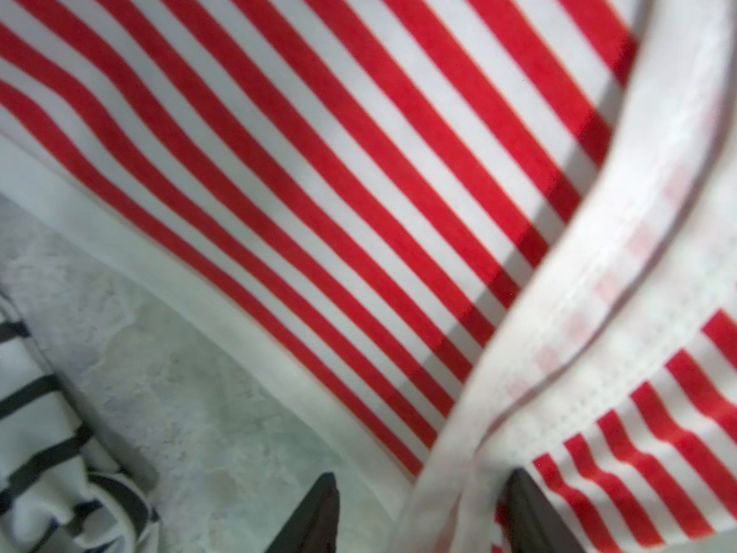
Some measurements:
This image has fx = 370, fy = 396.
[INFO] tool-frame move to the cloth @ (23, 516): 10.8 centimeters to the left, then 1.2 centimeters down, then 0.0 centimeters back.
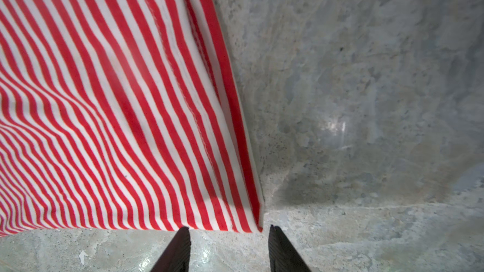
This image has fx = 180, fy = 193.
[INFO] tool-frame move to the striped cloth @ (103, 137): 7.5 centimeters to the left, then 3.5 centimeters up, then 3.7 centimeters forward.
